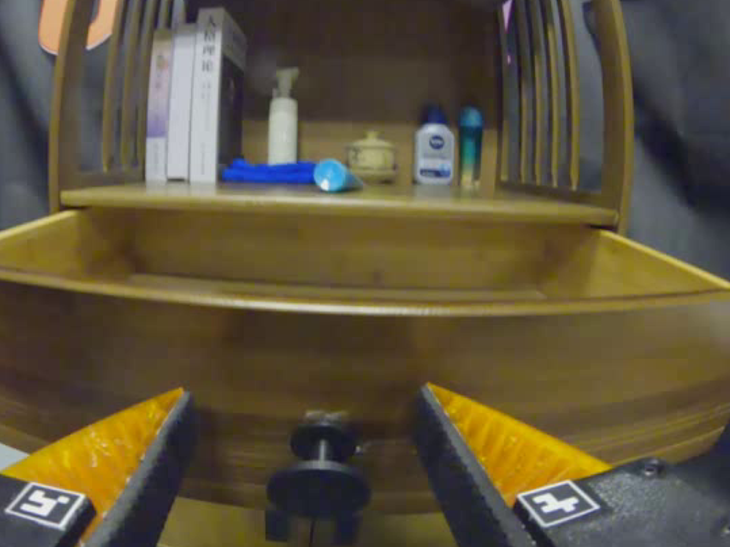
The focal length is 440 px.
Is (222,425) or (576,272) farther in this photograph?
(576,272)

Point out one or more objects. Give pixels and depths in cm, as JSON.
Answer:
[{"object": "white book", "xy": [214, 94], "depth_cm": 48.1}, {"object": "square black-and-white marker", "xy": [46, 507], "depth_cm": 5.6}, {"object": "worktop", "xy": [339, 199], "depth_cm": 36.3}, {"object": "small white bottle", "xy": [434, 148], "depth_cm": 63.3}]

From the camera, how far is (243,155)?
2.166 ft

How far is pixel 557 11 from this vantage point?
1.411 feet

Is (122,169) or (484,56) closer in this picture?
(122,169)

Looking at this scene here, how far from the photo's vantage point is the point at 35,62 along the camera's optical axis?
74.5 centimetres

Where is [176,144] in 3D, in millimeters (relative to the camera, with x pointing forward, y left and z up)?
(499, 240, 188)

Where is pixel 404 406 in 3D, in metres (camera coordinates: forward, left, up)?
(0.155, -0.016, -0.057)

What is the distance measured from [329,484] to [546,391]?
9.3 centimetres

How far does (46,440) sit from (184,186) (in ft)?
1.21

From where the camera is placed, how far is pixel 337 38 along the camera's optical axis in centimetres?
60.6

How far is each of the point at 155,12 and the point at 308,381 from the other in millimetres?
584

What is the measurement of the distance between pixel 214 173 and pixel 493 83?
18.99 inches

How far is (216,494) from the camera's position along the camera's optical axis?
0.17 m

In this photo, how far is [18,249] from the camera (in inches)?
9.40

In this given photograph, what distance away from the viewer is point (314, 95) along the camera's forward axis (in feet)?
2.08

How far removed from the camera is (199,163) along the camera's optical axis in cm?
50.9

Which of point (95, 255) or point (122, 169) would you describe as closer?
point (95, 255)
